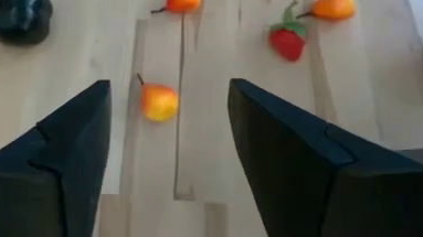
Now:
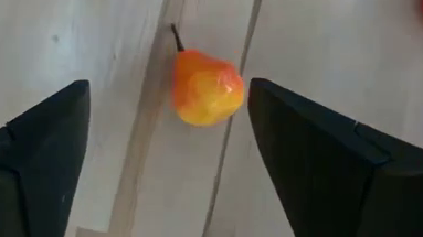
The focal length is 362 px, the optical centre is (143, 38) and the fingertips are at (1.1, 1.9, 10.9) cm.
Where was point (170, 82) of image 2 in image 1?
[141, 102]
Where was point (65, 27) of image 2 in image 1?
[81, 83]
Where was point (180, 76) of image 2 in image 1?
[145, 98]
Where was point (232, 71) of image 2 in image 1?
[173, 92]
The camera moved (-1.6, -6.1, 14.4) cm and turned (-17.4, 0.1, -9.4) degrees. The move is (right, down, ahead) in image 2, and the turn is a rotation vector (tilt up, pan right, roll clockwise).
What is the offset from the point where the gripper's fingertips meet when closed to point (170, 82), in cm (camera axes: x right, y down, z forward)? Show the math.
Same point in image 1: (141, 102)
Lens distortion: small
Corrected for the turn = (141, 102) rotated by (17.4, -0.1, 9.4) degrees = (139, -10)
Parallax in y = -10 − 82 = -92 px
Pixels from centre = -10 − 38 = -48 px
Depth = (focal length × move down − pixels from centre × move ahead) / parallax = (362 × (-6.1) − (-48) × 14.4) / (-92) = (-2208.2 − (-691.2)) / (-92) = -1517 / (-92) = 16.5 cm
Right of the camera = (x − centre x) × depth / focal length = (170 − 143) × 16.5 / 362 = 1.2 cm
Down from the camera = (y − centre y) × depth / focal length = (82 − 38) × 16.5 / 362 = 2.0 cm
From the fingertips = (right, down, depth) − fingertips = (1.2, 2.0, 16.5) − (1.1, 1.9, 10.9) = (0.1, 0.1, 5.6) cm
Between the fingers? no
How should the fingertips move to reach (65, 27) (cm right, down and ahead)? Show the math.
Same point in image 1: (81, 83)
Lens distortion: small
Corrected for the turn = (81, 83) rotated by (17.4, -0.1, 9.4) degrees = (82, -38)
Parallax in y = -38 − 27 = -65 px
Pixels from centre = -38 − 38 = -76 px
Depth = (focal length × move down − pixels from centre × move ahead) / parallax = (362 × (-6.1) − (-76) × 14.4) / (-65) = (-2208.2 − (-1094.4)) / (-65) = -1113.8 / (-65) = 17.1 cm
Right of the camera = (x − centre x) × depth / focal length = (65 − 143) × 17.1 / 362 = -3.7 cm
Down from the camera = (y − centre y) × depth / focal length = (27 − 38) × 17.1 / 362 = -0.5 cm
From the fingertips = (right, down, depth) − fingertips = (-3.7, -0.5, 17.1) − (1.1, 1.9, 10.9) = (-4.8, -2.4, 6.2) cm
Between the fingers? no
